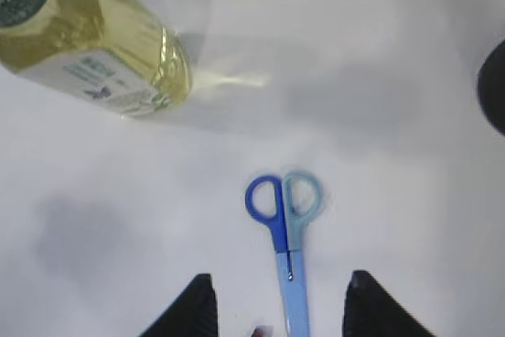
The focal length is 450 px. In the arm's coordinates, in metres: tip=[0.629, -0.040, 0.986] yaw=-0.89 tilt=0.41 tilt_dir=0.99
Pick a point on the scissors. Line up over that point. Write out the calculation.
Scissors: at (288, 254)
Where the gripper would land: (307, 216)
Gap right in the image: about -0.013 m
Gap up in the image: about -0.026 m
Image right, in the arm's axes = (cos(yaw), sin(yaw)) = (cos(-0.89), sin(-0.89)) = (0.629, -0.777)
Image up, in the arm's axes = (-sin(yaw), cos(yaw)) = (0.777, 0.629)
Move = gap right * image right + gap up * image up = -0.013 * (0.629, -0.777) + (-0.026) * (0.777, 0.629) = (-0.028, -0.006) m
New position = tip + move = (0.629, -0.040) + (-0.028, -0.006) = (0.601, -0.046) m
Distance to move = sqrt((-0.028)^2 + (-0.006)^2) = 0.029 m
Already lined up (within 0.02 m)? 0.029 >= 0.02, so no
